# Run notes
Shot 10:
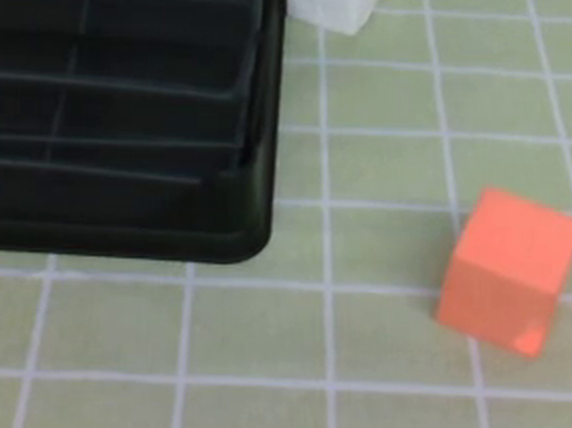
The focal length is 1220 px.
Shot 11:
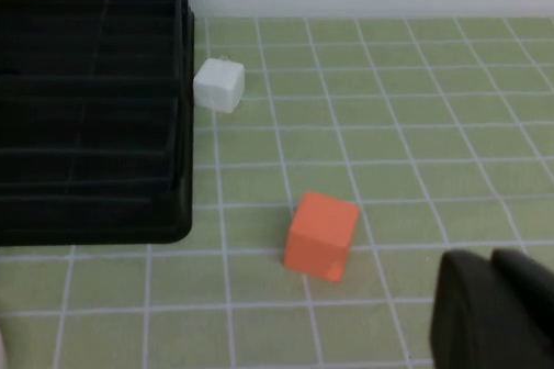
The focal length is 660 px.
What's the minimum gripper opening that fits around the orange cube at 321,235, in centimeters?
Close to 3.7 cm.
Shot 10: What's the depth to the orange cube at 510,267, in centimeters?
About 40.4 cm from the camera.
